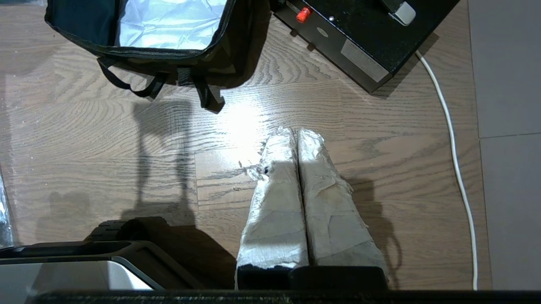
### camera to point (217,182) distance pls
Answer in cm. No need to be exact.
Around 60 cm

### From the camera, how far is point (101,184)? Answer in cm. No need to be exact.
Around 61 cm

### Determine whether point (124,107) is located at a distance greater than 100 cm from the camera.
No

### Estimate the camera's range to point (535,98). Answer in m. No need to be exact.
Around 0.44 m

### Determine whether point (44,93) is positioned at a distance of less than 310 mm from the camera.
No

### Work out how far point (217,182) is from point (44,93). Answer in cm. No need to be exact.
Around 46 cm

